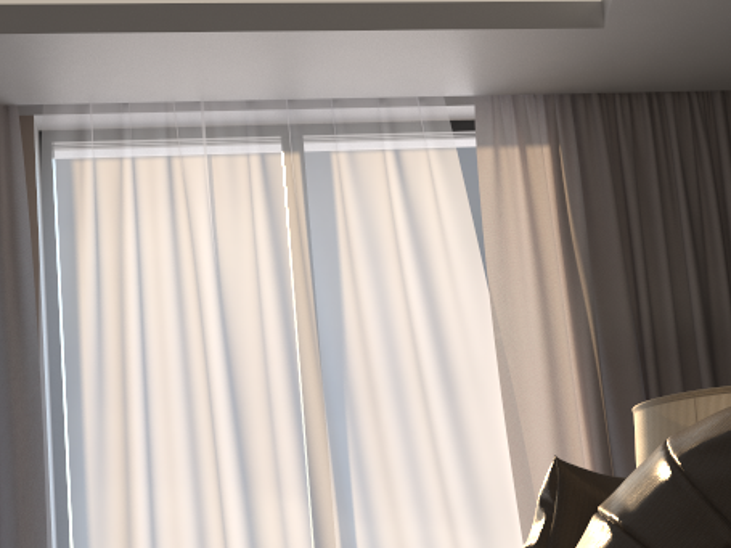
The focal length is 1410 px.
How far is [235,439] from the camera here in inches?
180

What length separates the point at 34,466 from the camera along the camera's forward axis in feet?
14.4

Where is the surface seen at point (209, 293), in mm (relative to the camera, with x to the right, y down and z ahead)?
(-501, 66, 4692)

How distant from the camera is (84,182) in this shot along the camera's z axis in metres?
4.70

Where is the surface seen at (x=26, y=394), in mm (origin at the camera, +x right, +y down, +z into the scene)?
(-1023, 371, 4434)

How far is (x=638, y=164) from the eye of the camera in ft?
16.1

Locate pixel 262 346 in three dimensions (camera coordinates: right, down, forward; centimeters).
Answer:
(-32, 23, 459)

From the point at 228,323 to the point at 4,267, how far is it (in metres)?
0.70

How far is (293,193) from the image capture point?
15.5 ft

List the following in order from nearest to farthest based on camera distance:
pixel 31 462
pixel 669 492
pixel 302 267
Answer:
1. pixel 669 492
2. pixel 31 462
3. pixel 302 267

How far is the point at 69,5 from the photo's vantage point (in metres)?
4.21

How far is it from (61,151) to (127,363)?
2.35 ft

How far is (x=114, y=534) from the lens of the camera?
4.38m

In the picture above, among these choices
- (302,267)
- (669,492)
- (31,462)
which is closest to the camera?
(669,492)

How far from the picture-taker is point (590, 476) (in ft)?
7.35

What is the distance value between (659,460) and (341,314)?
2773mm

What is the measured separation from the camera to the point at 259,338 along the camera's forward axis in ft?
15.0

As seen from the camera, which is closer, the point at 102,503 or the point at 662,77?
the point at 102,503

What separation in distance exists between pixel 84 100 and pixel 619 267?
1826 millimetres

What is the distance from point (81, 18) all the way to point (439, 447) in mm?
1716

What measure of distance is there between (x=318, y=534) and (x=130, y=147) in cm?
141

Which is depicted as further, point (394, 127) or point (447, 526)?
point (394, 127)

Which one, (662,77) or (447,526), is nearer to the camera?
(447,526)
